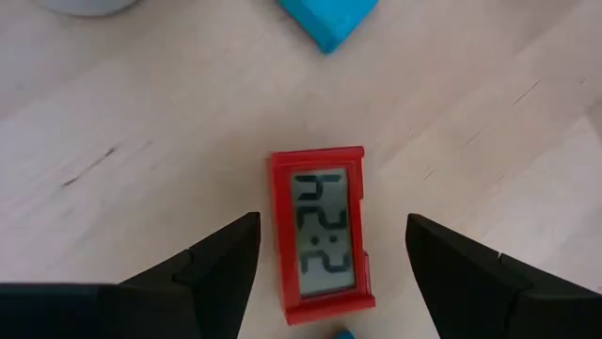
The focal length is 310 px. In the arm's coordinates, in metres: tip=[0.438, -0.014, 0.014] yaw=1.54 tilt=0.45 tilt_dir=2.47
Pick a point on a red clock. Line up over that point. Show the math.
Red clock: pixel (323, 234)
Where the gripper would land: (326, 223)
Offset right in the image ≈ -0.002 m
Offset up in the image ≈ -0.004 m
Image right, in the arm's axes = (cos(yaw), sin(yaw)) = (cos(1.54), sin(1.54)) = (0.031, 1.000)
Image up, in the arm's axes = (-sin(yaw), cos(yaw)) = (-1.000, 0.031)
Move = offset right × image right + offset up × image up = -0.002 × (0.031, 1.000) + (-0.004) × (-1.000, 0.031) = (0.004, -0.002) m
Target = tip + move = (0.438, -0.014) + (0.004, -0.002) = (0.442, -0.016) m
Length of the move = √(0.004² + (-0.002)²) = 0.004 m
Already lined up (within 0.02 m)? 0.004 < 0.02, so yes
